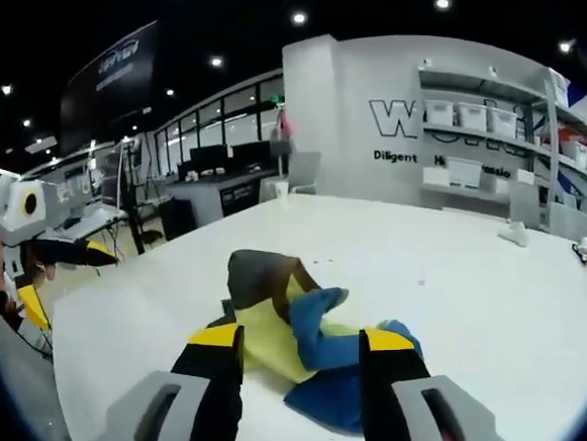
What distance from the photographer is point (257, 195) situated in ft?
8.31

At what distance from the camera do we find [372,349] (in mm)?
76

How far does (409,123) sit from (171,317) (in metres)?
2.62

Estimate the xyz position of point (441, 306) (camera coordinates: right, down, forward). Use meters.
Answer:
(0.248, 0.142, 0.276)

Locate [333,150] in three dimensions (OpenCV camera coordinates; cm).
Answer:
(47.1, -82.9, 239.9)

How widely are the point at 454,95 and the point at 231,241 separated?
2608 millimetres

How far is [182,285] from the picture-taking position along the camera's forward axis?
1.291 ft

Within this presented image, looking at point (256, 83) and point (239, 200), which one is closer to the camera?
point (239, 200)

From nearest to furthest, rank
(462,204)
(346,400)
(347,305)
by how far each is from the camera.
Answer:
(346,400), (347,305), (462,204)

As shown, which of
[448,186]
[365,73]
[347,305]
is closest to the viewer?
[347,305]

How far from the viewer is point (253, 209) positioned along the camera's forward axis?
907 mm

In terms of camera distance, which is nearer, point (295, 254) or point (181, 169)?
point (295, 254)

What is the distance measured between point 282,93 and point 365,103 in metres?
1.61

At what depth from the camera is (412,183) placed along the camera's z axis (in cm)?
219.1

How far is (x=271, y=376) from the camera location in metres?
0.20

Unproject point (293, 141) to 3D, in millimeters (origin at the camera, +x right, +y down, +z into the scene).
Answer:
(-2, -1017, 2615)

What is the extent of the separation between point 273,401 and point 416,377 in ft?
0.65

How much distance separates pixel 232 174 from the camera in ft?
8.14

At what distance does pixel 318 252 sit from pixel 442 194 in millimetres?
2141

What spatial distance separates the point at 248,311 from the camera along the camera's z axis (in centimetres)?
19.8

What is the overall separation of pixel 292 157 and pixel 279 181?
1.338 ft

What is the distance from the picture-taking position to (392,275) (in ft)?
1.26
